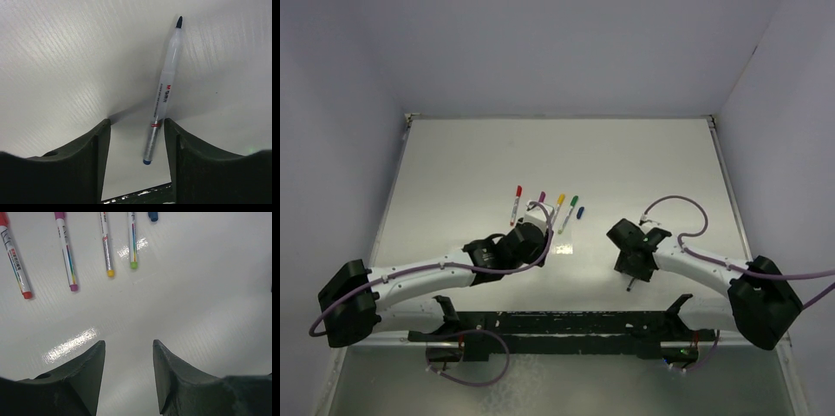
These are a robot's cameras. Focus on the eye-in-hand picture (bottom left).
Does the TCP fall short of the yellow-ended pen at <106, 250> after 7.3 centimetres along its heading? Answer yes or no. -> Yes
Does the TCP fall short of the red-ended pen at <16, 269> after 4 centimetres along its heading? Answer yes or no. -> Yes
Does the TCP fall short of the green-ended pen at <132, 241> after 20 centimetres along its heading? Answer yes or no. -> No
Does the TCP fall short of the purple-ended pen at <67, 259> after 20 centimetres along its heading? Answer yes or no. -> No
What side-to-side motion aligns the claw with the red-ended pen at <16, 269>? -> Left 15.1 centimetres
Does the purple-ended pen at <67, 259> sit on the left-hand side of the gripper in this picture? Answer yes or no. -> Yes
